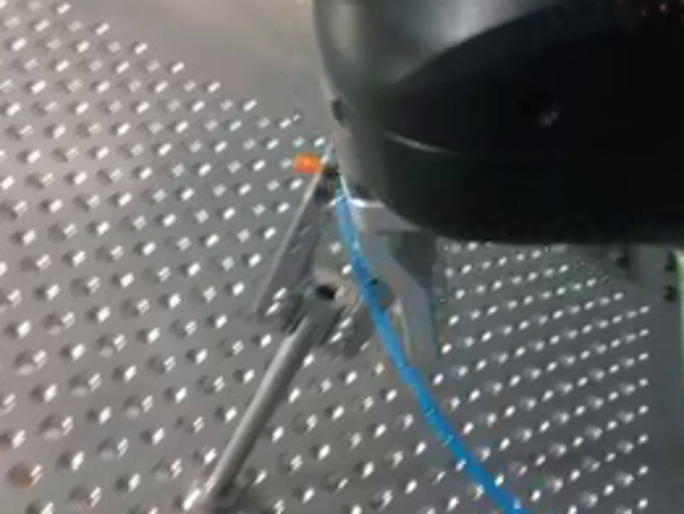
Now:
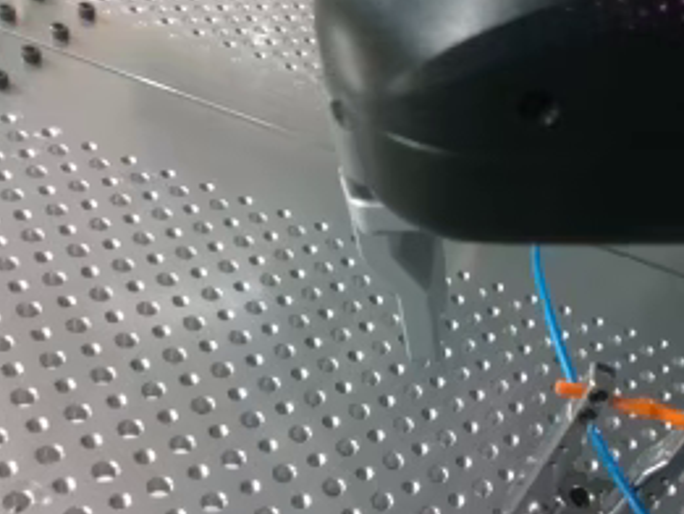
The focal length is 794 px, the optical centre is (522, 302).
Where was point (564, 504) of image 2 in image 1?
[313, 297]
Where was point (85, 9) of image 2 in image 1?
out of view
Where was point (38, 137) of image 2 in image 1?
out of view
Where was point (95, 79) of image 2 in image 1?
out of view
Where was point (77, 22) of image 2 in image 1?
out of view
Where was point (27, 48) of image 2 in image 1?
out of view
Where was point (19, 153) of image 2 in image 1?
out of view
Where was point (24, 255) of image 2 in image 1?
out of view
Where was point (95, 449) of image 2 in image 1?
out of view
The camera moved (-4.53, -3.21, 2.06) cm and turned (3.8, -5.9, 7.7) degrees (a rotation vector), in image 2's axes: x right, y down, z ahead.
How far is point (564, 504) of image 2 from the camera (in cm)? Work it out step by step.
Match in image 1: (313, 297)
Lens distortion: small
Without the rotation = (313, 297) rotated by (-3.8, 5.9, -7.7) degrees = (402, 371)
Disparity in x = 402 - 564 = -162 px
Pixels from centre = 402 - 522 = -120 px
Depth = (focal length * move right - pixels from centre * move ahead) / disparity = (794 * (-4.53) - (-120) * 2.06) / (-162) = (-3596.82 - (-247.2)) / (-162) = -3349.62 / (-162) = 20.7 cm
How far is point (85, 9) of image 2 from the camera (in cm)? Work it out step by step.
Match in image 1: out of view, so can't triangulate
Depth: about 47.9 cm
